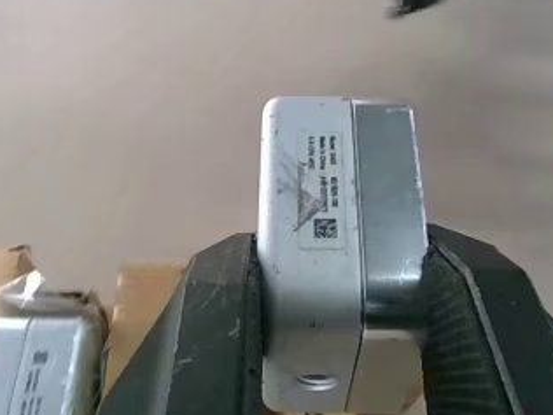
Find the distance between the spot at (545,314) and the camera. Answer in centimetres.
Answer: 7.1 centimeters
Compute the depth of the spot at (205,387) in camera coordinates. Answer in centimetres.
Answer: 6.4 centimeters
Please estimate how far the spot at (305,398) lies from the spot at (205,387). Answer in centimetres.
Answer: 4.1 centimeters
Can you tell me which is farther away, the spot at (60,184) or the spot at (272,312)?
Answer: the spot at (60,184)
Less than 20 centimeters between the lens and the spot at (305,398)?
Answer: yep
